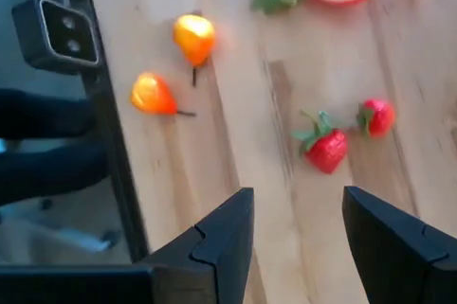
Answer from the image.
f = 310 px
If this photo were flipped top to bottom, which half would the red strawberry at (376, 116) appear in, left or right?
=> Right.
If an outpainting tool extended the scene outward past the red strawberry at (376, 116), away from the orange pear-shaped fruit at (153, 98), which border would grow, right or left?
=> Right.
